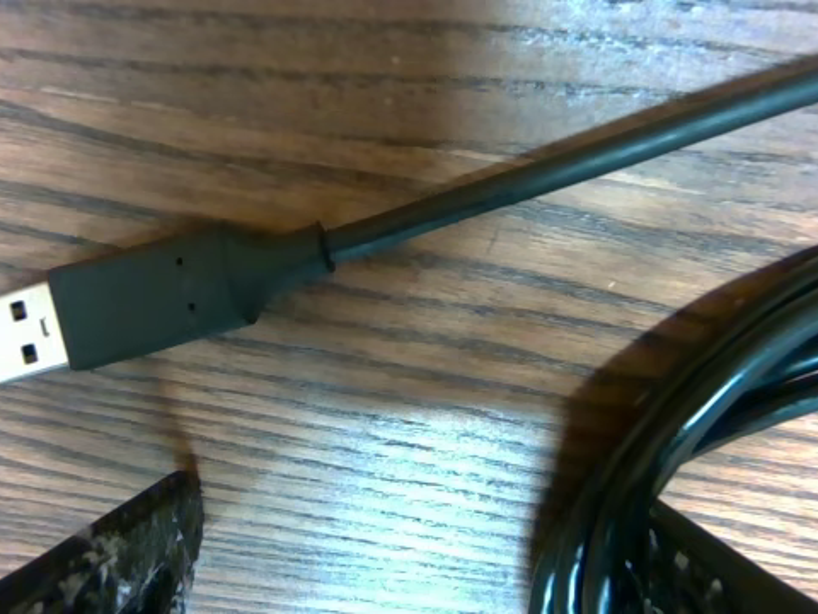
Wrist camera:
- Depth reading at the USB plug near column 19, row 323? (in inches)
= 3.1
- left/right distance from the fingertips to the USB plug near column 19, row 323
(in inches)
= 2.1 left
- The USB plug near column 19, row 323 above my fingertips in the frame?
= yes
